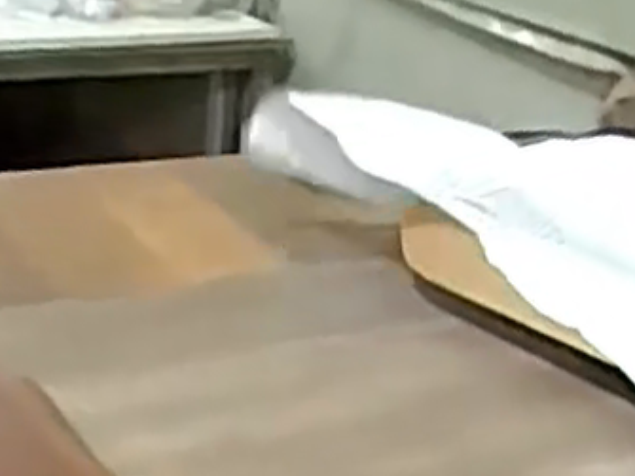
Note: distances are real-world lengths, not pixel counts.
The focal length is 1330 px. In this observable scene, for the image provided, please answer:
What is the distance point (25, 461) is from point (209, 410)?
0.215 metres

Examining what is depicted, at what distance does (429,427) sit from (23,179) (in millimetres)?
521

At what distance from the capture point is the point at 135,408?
2.887ft

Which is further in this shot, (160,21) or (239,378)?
(160,21)

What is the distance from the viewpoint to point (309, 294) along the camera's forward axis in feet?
3.630

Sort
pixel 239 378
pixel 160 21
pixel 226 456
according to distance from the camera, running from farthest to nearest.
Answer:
pixel 160 21
pixel 239 378
pixel 226 456

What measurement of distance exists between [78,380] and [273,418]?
0.453ft

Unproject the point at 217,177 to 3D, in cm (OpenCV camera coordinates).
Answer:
(-10.2, -6.2, 134.6)

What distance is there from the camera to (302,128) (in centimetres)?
114.3

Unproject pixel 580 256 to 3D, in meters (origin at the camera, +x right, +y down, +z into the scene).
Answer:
(0.203, 0.015, 1.037)

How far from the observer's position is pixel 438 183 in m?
1.246

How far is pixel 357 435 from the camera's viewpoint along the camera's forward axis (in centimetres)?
88.4

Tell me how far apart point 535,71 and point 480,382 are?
2.676 feet

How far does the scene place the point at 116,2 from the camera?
1.916m

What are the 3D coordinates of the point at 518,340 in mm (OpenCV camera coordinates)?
(152, 78, 1016)

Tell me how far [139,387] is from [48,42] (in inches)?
45.01

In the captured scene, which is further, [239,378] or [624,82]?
[624,82]

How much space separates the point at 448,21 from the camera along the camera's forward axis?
1713 millimetres

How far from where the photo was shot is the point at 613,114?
4.907 feet

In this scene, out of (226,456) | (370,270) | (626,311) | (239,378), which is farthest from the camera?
(370,270)

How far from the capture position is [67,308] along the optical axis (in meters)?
1.066

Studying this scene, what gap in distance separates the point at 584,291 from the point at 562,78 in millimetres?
678

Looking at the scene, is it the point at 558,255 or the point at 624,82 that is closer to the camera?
the point at 558,255
